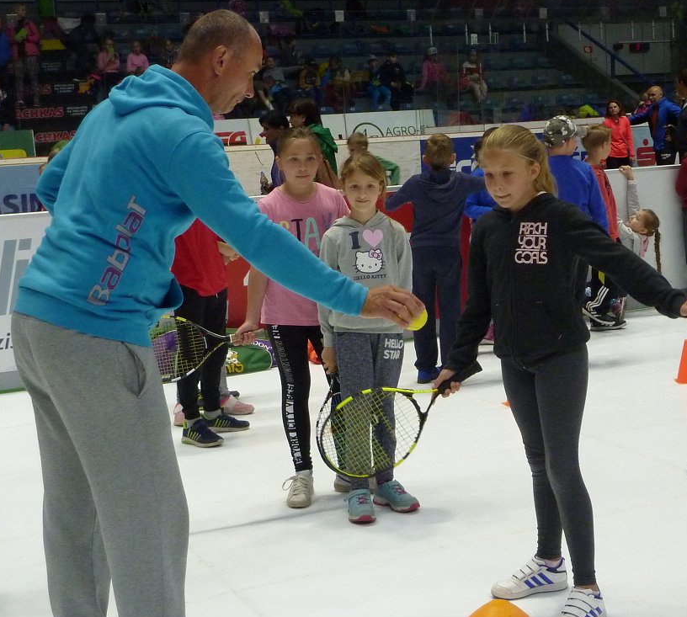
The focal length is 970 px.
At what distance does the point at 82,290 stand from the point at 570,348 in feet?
5.18

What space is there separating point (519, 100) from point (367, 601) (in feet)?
42.9

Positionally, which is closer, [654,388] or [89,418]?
[89,418]

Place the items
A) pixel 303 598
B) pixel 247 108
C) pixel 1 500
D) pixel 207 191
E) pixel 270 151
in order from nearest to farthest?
1. pixel 207 191
2. pixel 303 598
3. pixel 1 500
4. pixel 270 151
5. pixel 247 108

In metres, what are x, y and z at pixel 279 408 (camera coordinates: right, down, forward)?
(-0.42, 0.67, 6.44)

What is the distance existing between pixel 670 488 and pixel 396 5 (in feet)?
67.0

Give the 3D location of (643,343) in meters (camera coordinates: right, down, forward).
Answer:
(2.43, 0.29, 7.82)

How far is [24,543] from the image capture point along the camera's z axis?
426 cm

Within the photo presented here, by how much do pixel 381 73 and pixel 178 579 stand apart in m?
15.5

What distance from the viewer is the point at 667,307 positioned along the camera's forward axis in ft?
9.57

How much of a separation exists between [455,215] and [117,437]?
4.95 metres

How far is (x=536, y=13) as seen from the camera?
18314mm

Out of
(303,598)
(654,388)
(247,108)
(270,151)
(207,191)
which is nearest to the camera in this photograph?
(207,191)

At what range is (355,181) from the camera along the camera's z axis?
4.40 m

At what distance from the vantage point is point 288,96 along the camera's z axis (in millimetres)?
16510

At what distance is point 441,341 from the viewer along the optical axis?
23.0 feet

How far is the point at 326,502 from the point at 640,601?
5.47 feet

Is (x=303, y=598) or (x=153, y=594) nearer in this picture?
(x=153, y=594)

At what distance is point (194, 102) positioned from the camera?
7.87ft

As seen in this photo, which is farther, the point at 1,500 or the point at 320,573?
the point at 1,500

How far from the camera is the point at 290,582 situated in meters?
3.68

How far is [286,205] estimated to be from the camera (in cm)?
482

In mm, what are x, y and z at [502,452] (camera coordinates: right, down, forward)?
(849, 770, 5181)
